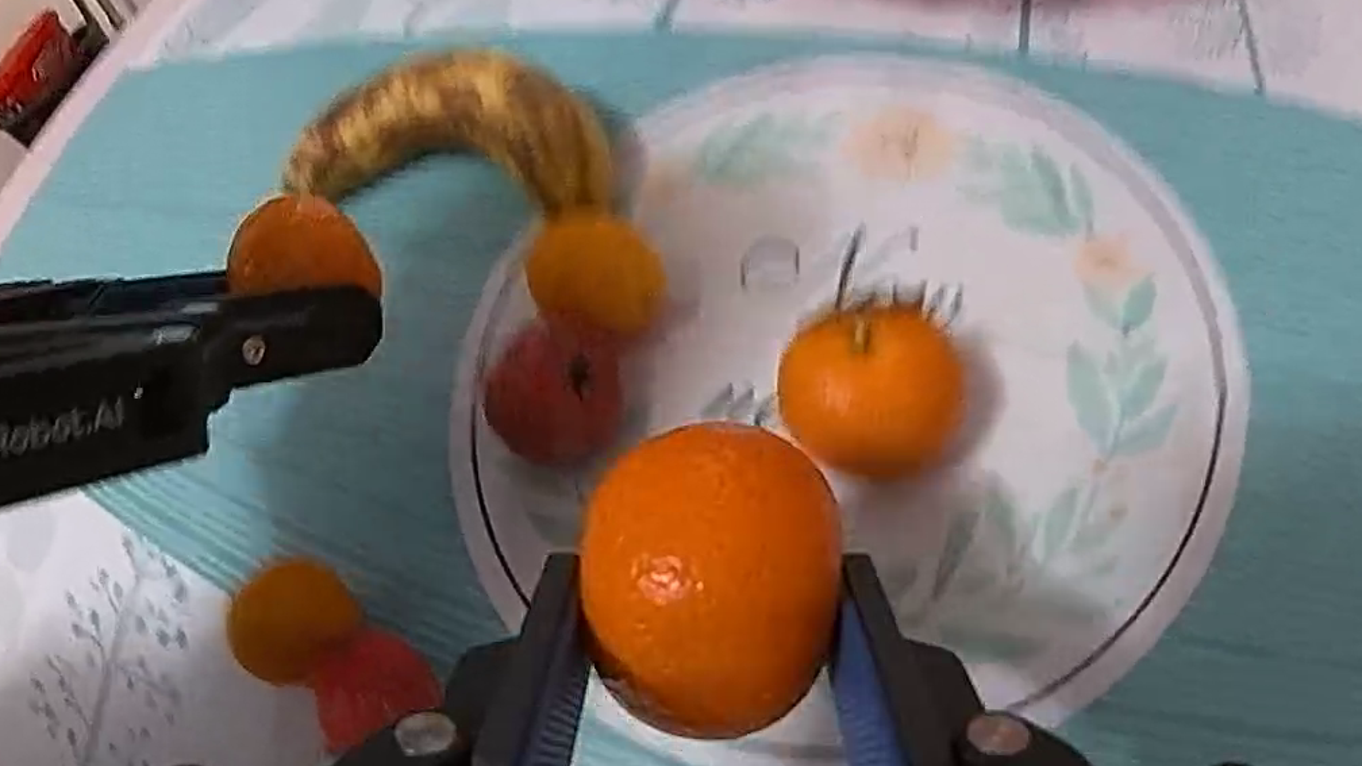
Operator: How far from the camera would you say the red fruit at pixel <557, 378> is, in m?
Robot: It's about 0.184 m away.
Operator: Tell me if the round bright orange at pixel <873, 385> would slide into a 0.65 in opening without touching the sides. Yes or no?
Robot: no
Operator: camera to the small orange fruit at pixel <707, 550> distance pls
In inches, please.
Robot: It's roughly 4.2 in from the lens.
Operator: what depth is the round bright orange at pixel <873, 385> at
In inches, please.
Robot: It's roughly 6.3 in from the lens.
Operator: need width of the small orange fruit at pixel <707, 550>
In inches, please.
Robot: Around 1.4 in across.
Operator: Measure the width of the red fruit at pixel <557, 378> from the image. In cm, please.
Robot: My estimate is 3.2 cm.
